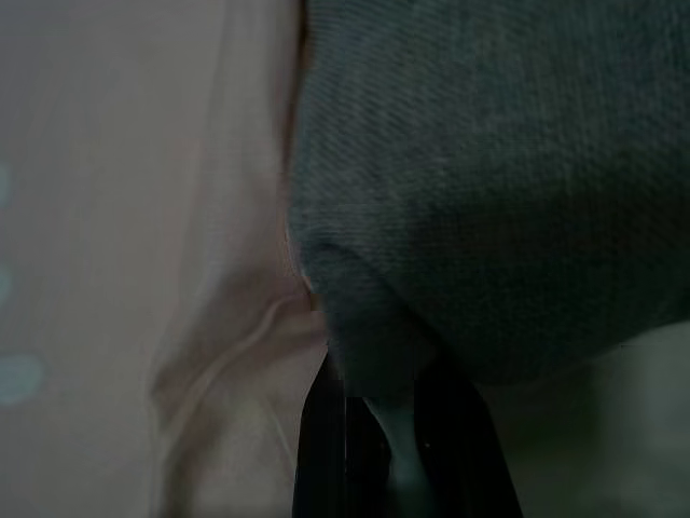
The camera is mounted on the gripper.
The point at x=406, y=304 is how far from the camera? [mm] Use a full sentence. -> Relative to the camera, the point at x=406, y=304 sits at a depth of 62 millimetres.
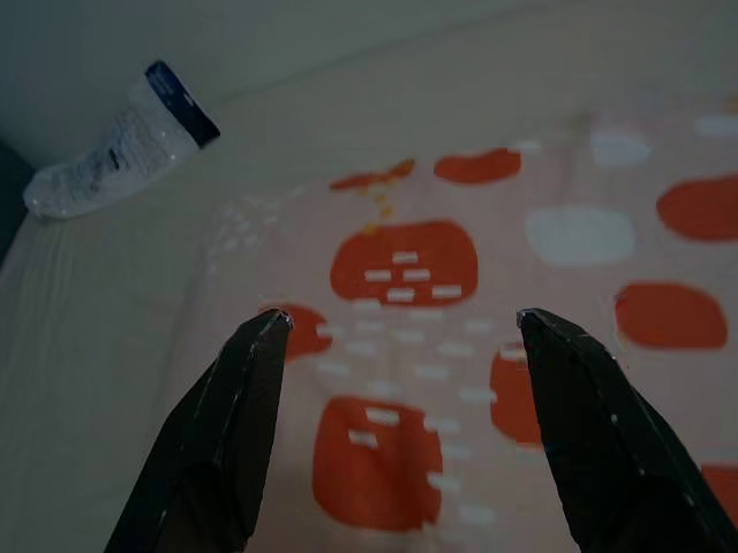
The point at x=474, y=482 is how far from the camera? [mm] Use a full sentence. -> Relative to the camera, the point at x=474, y=482 sits at a depth of 217 millimetres.
